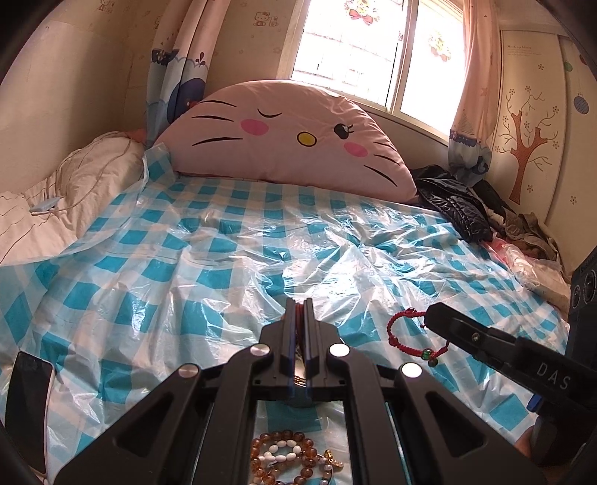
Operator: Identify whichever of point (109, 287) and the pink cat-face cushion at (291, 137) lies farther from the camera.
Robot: The pink cat-face cushion at (291, 137)
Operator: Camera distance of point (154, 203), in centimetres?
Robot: 54.4 cm
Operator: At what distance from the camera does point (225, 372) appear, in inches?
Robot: 2.6 in
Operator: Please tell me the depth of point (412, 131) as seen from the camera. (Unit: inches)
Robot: 41.5 in
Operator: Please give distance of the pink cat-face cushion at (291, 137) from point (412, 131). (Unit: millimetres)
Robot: 775 mm
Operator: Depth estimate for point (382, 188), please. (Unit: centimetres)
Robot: 85.6 cm
